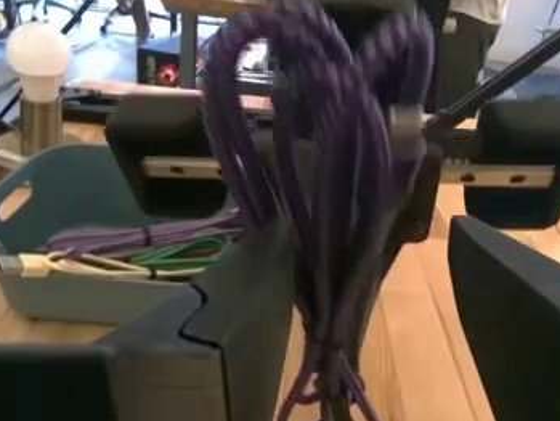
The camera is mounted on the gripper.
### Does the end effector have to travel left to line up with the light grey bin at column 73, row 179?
Yes

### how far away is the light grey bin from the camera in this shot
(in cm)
44.5

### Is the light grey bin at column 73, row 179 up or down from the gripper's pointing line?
down

